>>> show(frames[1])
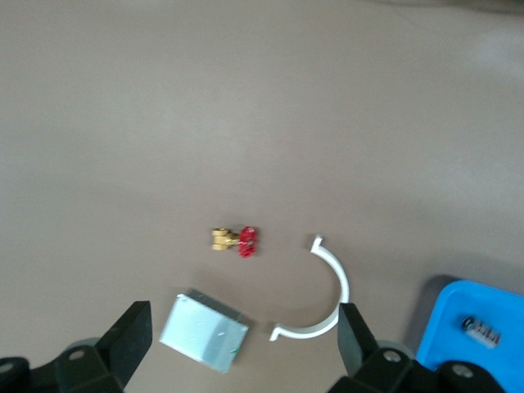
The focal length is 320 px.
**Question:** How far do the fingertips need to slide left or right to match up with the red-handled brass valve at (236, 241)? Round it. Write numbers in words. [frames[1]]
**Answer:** four centimetres to the left

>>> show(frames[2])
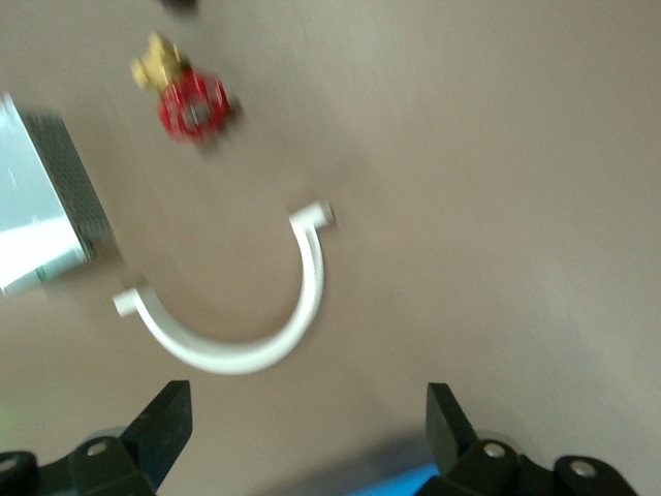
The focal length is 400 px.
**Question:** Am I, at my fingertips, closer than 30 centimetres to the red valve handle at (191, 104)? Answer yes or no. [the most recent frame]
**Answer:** yes

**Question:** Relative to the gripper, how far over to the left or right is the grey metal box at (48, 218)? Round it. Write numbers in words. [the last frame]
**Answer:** twenty-two centimetres to the left

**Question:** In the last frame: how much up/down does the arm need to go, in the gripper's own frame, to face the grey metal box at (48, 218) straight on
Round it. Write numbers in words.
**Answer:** eight centimetres up

